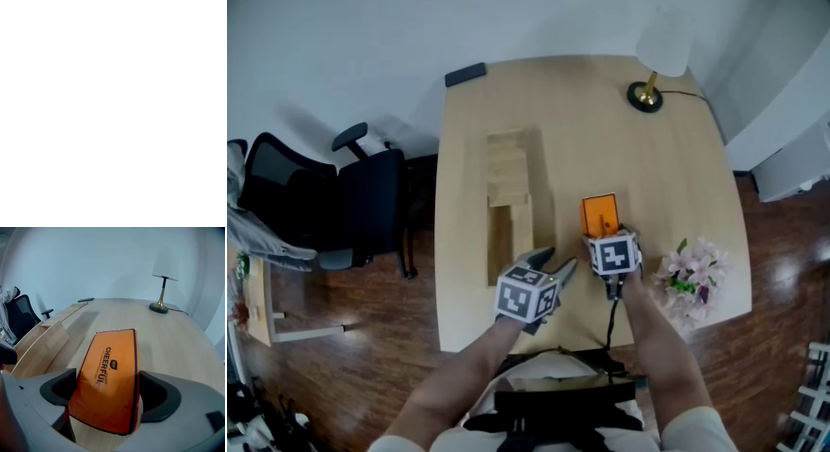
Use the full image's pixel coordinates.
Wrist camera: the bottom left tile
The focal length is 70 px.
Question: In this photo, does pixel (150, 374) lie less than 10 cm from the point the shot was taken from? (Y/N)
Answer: Y

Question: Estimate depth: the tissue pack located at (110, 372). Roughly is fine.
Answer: 9 cm

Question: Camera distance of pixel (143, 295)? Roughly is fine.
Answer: 54 cm

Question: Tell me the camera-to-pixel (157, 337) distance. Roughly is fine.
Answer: 23 cm

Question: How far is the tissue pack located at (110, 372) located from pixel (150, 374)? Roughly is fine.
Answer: 5 cm

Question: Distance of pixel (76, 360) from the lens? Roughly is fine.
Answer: 18 cm

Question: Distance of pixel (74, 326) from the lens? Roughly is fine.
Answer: 28 cm

